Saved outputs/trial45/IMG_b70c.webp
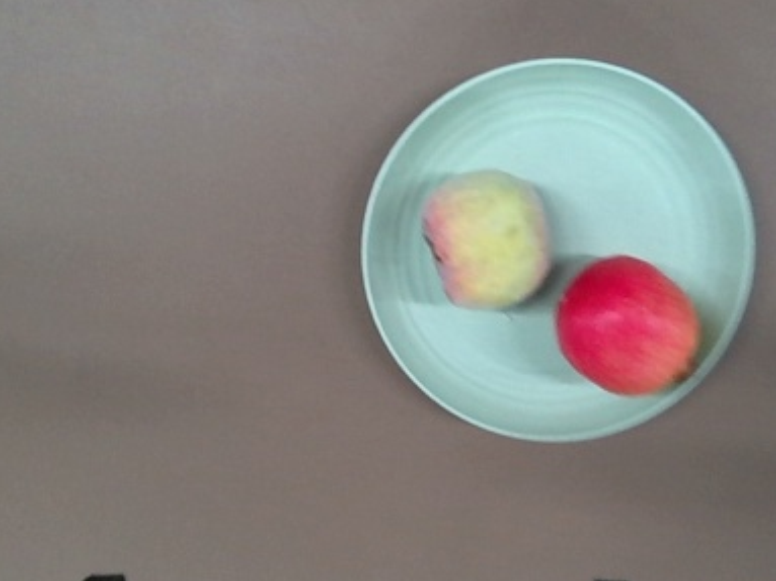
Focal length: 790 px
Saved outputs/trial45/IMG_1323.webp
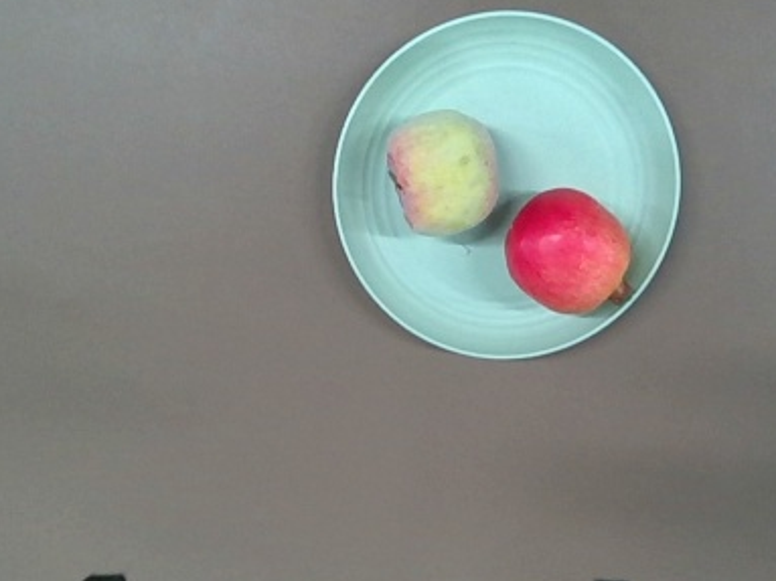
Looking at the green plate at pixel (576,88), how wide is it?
Approximately 0.226 m.
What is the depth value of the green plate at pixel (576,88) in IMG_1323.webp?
The green plate at pixel (576,88) in IMG_1323.webp sits about 0.514 m away.
